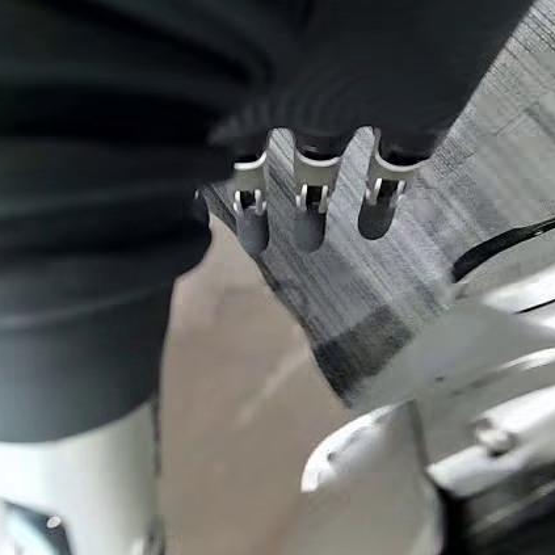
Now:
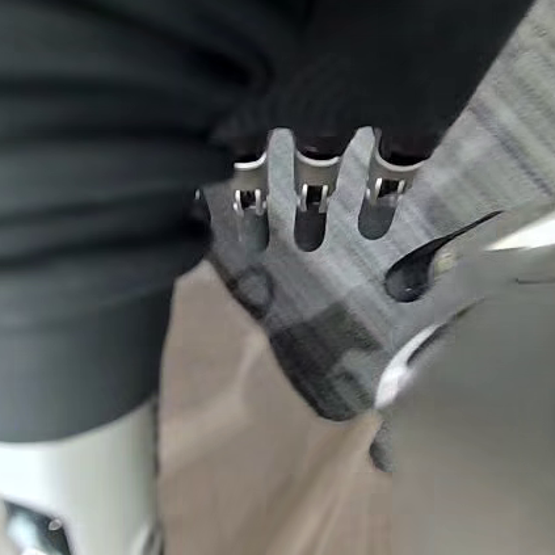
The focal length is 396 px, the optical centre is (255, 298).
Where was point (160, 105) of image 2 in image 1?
on the gripper
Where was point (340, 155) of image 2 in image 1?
on the gripper
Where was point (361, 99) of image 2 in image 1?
on the gripper
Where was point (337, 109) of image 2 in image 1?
on the gripper
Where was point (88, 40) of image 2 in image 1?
on the gripper
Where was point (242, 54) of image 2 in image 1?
on the gripper
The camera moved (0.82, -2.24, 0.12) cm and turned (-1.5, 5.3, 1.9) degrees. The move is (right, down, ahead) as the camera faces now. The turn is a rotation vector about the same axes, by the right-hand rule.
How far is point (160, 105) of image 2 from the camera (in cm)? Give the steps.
In image 1: it moves with the camera, so can't triangulate
Estimated depth ≈ 4.9 cm
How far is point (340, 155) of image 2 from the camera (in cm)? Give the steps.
In image 1: it moves with the camera, so can't triangulate
Estimated depth ≈ 14.8 cm
